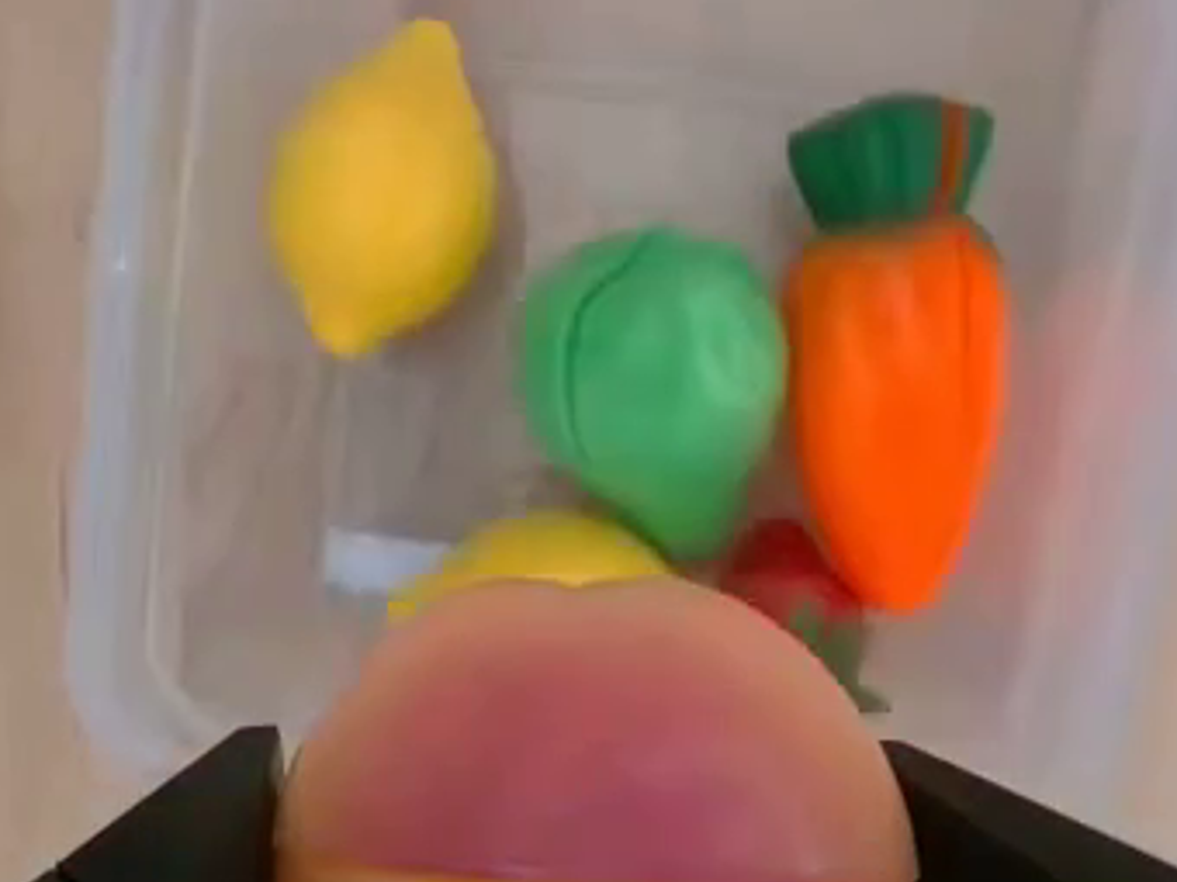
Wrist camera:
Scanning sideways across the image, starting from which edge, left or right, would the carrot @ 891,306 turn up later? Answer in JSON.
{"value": "left"}

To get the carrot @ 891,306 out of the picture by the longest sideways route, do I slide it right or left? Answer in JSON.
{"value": "left"}

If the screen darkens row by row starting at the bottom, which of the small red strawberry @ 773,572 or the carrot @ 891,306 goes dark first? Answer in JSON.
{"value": "the small red strawberry"}

